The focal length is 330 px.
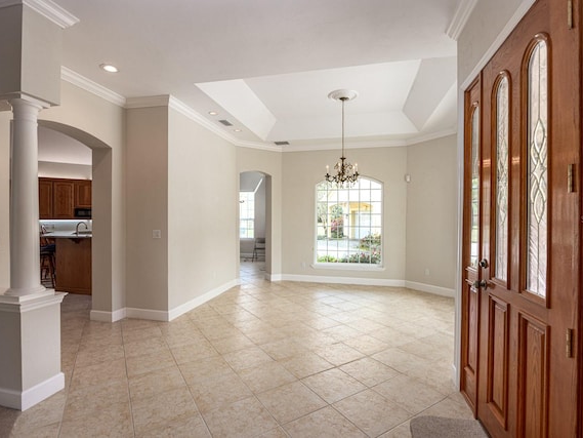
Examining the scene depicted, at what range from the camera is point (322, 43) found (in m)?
3.07

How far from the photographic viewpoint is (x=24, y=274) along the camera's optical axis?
8.22 feet

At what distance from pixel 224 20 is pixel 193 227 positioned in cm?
316

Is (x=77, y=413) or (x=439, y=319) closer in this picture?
(x=77, y=413)

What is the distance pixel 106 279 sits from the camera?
171 inches

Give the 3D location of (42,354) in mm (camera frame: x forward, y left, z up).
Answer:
(2583, 1944, -1056)

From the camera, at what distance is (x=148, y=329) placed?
13.5 feet

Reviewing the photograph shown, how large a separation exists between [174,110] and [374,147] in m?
4.03

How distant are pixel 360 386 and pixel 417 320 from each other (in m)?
2.17

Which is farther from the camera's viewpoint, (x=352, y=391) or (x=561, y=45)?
(x=352, y=391)

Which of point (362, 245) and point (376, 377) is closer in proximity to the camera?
point (376, 377)

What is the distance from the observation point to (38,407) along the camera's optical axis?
96.6 inches

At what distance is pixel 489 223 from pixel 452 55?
6.73 ft

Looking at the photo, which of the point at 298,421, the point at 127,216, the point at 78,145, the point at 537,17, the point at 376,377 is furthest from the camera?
the point at 78,145

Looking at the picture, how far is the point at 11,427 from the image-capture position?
7.29 feet

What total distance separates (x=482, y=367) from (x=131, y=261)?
4.21 meters

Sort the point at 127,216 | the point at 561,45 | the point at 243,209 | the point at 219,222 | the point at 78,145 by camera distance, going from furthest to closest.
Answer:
the point at 243,209
the point at 78,145
the point at 219,222
the point at 127,216
the point at 561,45

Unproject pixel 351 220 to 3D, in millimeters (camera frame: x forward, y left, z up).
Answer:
(7205, -1317, -23)

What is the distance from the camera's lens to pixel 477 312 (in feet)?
7.62

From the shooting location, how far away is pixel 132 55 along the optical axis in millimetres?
3299

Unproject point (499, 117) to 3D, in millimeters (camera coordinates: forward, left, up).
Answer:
(2045, -1288, 628)

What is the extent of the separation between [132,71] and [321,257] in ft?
16.6

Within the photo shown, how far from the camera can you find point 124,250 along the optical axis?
4.54m
